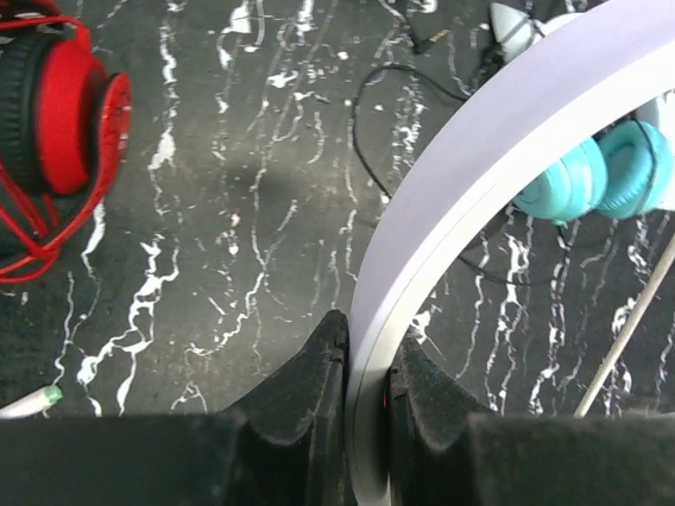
[request] Along the viewing direction, how far away is the point at <308, 77>? (Unit: m) Answer in JSON.
[reply] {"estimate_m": 0.400}
[request] Relative to the camera, is the point at <386, 177> nearer than the point at <471, 183>? Answer in JSON.
[reply] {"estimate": false}
[request] Between the point at <372, 278> and the point at <180, 362>, what's closest to the camera? Answer in JSON.
[reply] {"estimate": "point at <372, 278>"}
[request] Please report the distance between the lens and the point at <421, 245>. (Unit: m) Answer in JSON.
[reply] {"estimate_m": 0.087}
[request] Is the point at <568, 0> less than 0.29 meters from the camera? Answer in JSON.
[reply] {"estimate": false}
[request] Let me check the distance from the point at <180, 362> to the point at <386, 177>. (Unit: m) Answer in JSON.
[reply] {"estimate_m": 0.218}
